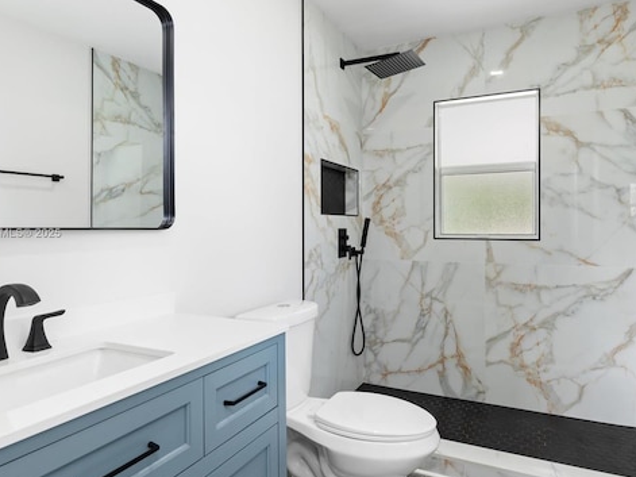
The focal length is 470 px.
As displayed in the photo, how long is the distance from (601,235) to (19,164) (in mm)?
2813

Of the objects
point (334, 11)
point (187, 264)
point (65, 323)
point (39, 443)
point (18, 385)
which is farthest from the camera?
point (334, 11)

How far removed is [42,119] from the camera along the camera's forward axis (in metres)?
1.22

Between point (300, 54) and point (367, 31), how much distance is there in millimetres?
745

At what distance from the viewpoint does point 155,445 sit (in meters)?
0.97

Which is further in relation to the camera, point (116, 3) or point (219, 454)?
point (116, 3)

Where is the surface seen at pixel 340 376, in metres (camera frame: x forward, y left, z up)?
(2.93, -0.14, -0.85)

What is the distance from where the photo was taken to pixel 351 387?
10.1 ft

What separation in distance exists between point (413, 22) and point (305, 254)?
159cm

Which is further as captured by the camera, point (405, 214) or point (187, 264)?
point (405, 214)

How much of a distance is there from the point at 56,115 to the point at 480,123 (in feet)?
8.30

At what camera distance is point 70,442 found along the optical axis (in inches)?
31.8

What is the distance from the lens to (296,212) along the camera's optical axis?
2.43 meters

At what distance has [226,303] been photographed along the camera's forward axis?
1901 mm

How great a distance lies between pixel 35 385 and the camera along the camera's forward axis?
109 centimetres

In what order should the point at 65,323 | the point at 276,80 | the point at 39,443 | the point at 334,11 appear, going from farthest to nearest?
the point at 334,11 → the point at 276,80 → the point at 65,323 → the point at 39,443

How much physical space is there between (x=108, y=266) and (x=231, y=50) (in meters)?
1.04

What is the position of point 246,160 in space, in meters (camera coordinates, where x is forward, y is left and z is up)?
(2.03, 0.31, 0.34)

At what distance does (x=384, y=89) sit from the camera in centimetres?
323

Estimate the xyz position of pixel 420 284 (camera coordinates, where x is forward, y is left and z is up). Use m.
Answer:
(3.15, -0.69, -0.31)

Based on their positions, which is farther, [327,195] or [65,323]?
[327,195]

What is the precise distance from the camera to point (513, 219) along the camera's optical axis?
2.97 meters

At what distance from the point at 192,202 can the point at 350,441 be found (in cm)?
103
